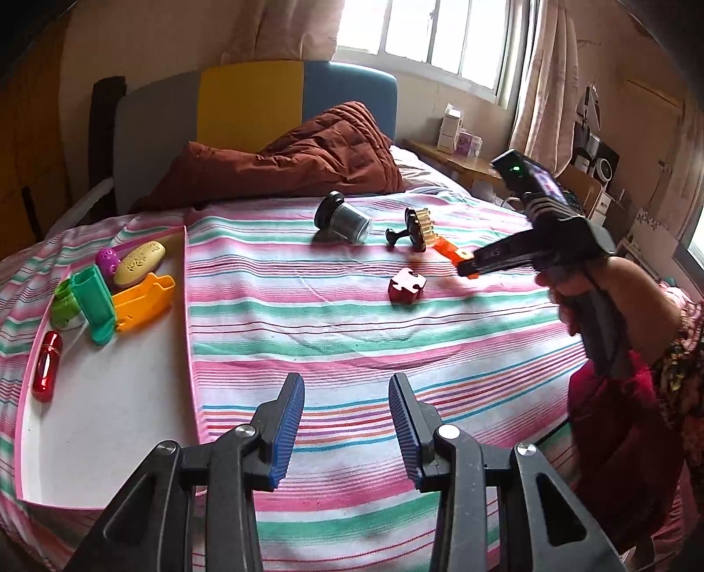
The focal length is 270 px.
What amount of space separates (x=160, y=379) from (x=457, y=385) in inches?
9.17

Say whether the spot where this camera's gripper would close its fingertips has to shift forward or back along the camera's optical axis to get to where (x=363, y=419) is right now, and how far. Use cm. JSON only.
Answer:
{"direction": "forward", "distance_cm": 4.2}

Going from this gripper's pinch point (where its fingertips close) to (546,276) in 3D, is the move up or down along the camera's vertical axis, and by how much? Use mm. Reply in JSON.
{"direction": "up", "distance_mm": 62}

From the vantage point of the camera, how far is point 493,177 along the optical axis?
87.4 cm

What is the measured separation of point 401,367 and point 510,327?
0.155 m

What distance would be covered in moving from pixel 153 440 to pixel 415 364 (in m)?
0.207

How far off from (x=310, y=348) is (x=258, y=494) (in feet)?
0.392

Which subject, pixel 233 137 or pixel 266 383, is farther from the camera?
pixel 233 137

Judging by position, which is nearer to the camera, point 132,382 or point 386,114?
point 132,382

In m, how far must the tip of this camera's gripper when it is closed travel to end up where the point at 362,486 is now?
0.073

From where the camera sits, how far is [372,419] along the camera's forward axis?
6.80 inches

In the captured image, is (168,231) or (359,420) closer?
(359,420)

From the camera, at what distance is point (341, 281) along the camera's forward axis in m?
0.286

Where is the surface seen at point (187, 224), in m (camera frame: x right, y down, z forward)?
(-0.243, -0.126, 0.350)

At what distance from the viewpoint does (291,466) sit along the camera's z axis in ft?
0.460

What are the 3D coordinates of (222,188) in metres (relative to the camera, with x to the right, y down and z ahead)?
(-0.200, -0.192, 0.376)

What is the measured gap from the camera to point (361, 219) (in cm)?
33.0

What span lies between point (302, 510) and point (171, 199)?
468mm

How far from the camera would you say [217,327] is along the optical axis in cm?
21.3

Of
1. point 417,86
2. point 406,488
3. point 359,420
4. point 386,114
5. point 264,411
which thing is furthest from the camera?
point 417,86

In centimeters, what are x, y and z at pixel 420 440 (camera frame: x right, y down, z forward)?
(2.3, 4.1, 7.4)

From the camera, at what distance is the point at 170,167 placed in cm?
32.6

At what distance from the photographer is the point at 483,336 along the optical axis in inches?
9.93

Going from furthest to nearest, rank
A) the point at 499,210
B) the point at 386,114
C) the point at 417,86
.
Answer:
the point at 417,86
the point at 386,114
the point at 499,210

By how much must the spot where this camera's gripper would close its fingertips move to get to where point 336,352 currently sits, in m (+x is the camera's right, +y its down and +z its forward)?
(-0.007, 0.001, 0.084)

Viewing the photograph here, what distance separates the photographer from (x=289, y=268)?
0.293 metres

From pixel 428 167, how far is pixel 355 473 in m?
0.921
